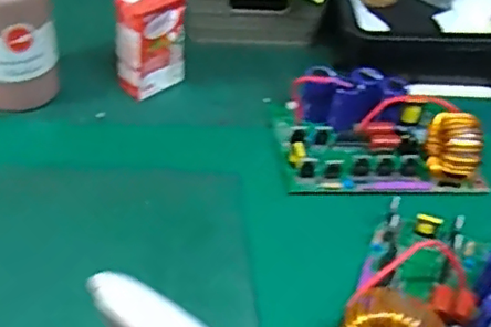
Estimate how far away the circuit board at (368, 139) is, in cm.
65.3
